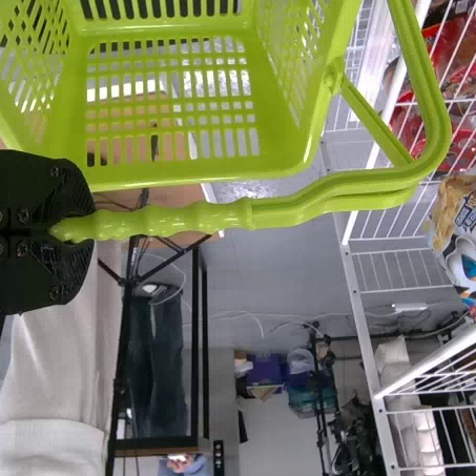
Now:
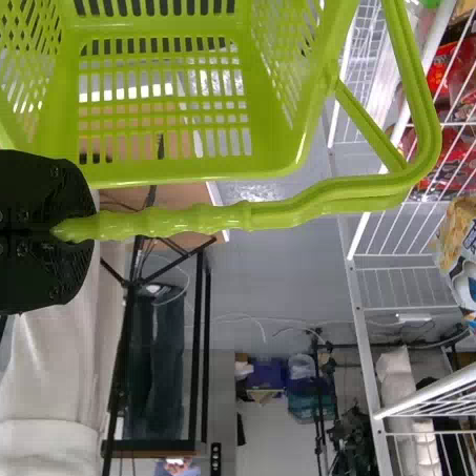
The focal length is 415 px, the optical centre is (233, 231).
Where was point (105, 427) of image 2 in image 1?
[108, 427]
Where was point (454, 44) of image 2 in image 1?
[438, 26]
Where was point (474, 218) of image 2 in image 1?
[465, 195]
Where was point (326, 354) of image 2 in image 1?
[324, 347]
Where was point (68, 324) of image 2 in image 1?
[68, 324]
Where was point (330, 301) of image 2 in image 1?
[326, 293]
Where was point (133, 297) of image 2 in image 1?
[130, 297]
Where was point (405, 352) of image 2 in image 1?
[402, 342]
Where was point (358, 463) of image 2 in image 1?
[360, 454]
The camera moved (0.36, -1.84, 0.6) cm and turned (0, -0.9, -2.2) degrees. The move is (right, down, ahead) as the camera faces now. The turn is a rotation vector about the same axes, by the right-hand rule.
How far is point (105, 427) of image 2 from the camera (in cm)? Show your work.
In image 1: (108, 427)
Lens distortion: small
Corrected for the turn = (108, 427) rotated by (0, 0.9, 2.2) degrees = (108, 421)
Parallax in y = 421 - 427 = -6 px, too small to triangulate
Depth by eye: about 127.0 cm
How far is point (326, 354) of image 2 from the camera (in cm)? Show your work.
In image 1: (324, 347)
Lens distortion: small
Corrected for the turn = (324, 347) rotated by (0, 0.9, 2.2) degrees = (326, 351)
Parallax in y = 351 - 354 = -3 px, too small to triangulate
Depth by eye: about 334.2 cm
